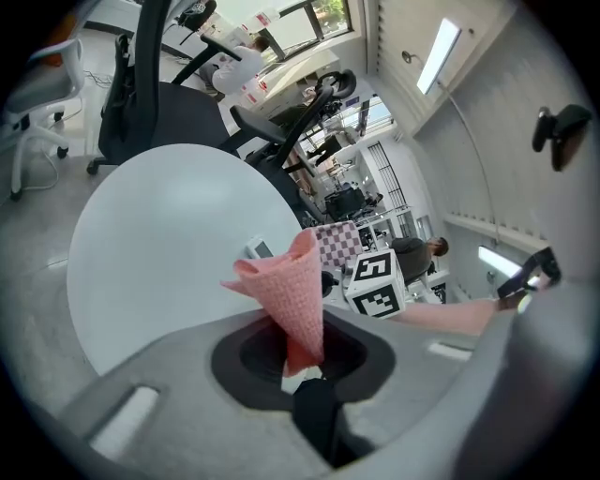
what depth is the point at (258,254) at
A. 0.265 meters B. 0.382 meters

A

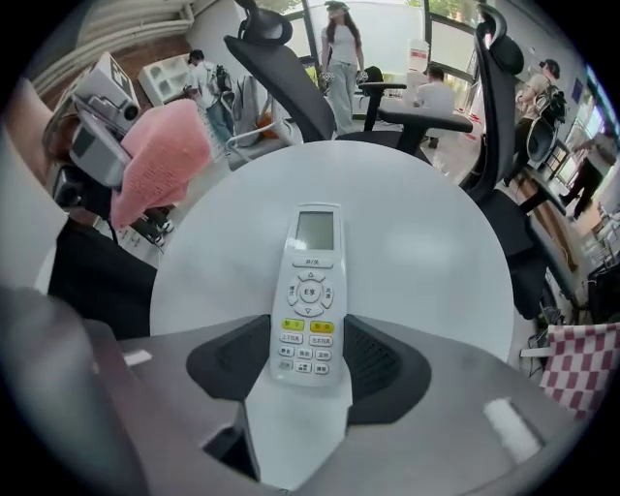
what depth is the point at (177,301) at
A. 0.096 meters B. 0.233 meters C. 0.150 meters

C

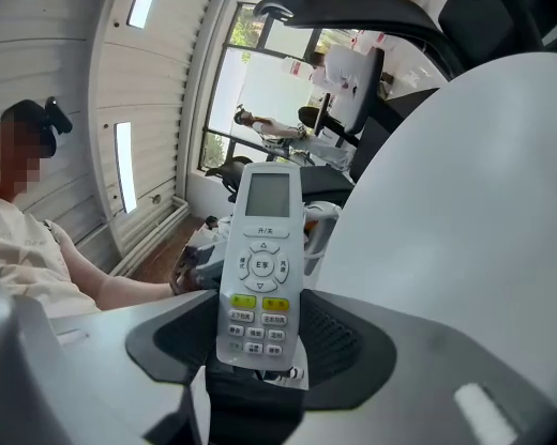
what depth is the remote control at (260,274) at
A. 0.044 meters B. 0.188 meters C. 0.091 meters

C

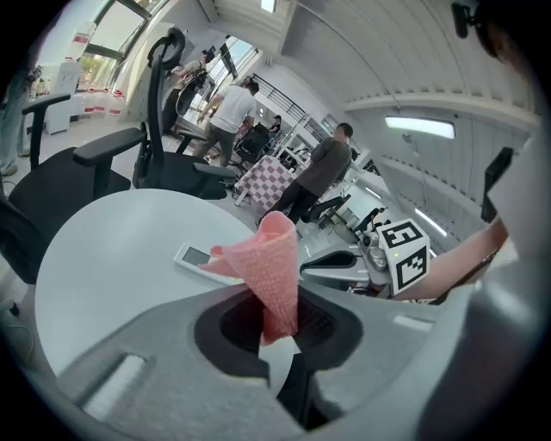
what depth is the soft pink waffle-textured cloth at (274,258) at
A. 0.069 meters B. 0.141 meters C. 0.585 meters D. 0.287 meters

A

